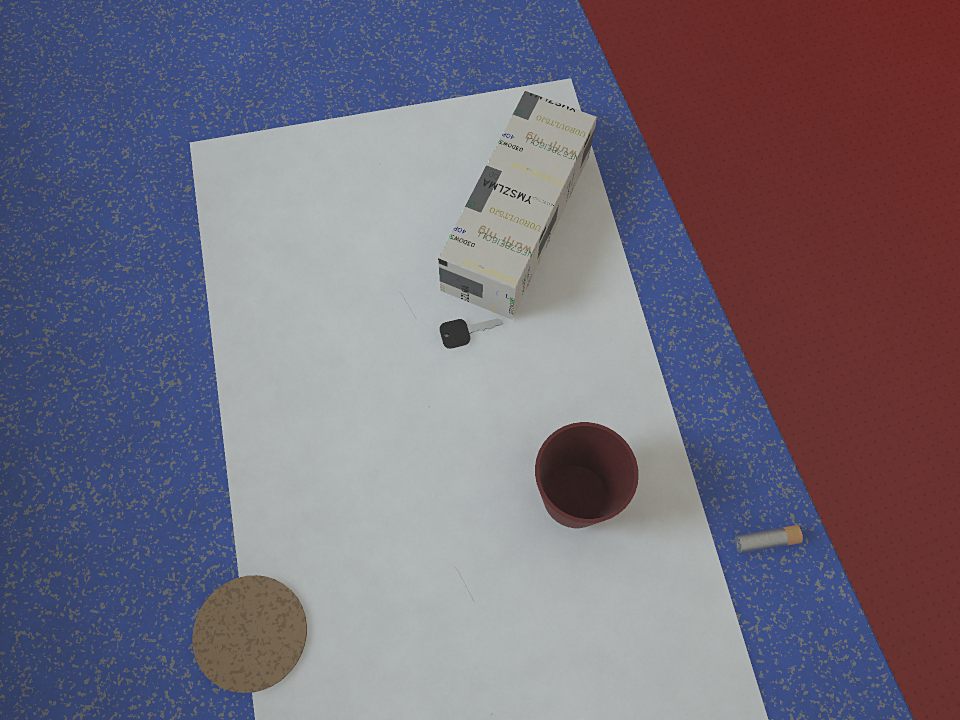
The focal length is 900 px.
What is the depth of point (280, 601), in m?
0.691
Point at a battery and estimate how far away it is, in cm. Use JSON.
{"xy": [768, 539], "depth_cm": 70.4}
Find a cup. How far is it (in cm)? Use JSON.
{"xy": [585, 474], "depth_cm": 73.0}
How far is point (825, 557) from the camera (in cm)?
71.3
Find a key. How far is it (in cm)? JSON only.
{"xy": [463, 331], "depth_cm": 77.6}
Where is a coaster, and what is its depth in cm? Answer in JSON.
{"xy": [249, 634], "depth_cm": 68.2}
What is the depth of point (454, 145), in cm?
85.1
